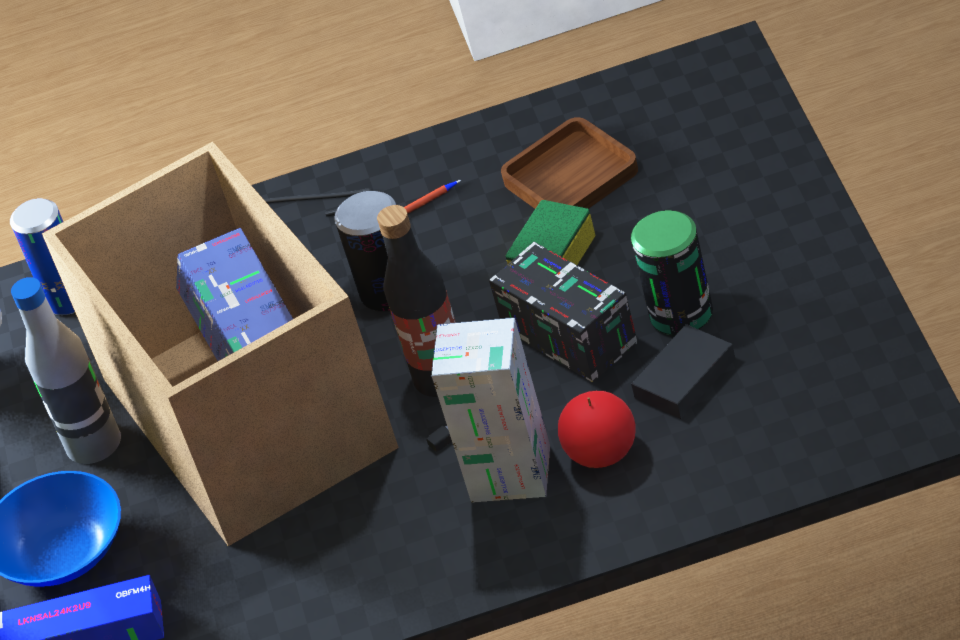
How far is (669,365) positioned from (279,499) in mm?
413

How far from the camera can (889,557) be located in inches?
144.05

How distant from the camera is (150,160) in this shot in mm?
4475

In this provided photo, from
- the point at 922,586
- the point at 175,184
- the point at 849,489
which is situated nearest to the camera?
the point at 849,489

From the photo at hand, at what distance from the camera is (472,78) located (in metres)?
4.456

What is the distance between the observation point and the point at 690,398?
297.6 cm

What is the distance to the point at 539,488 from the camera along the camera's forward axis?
2.931 meters

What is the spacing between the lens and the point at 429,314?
2986 mm

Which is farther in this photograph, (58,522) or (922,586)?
(922,586)

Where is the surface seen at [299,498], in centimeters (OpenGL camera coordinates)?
(-18.1, -17.9, -299.5)

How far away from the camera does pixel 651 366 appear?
300.3 cm

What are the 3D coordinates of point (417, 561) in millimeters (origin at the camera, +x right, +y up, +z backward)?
(-61, -236, -2915)

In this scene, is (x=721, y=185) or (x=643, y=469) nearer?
(x=643, y=469)

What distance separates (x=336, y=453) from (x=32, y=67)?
6.145 ft

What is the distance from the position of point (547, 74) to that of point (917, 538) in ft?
3.542

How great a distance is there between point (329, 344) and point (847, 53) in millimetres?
1633

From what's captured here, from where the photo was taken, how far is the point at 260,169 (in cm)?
440.9

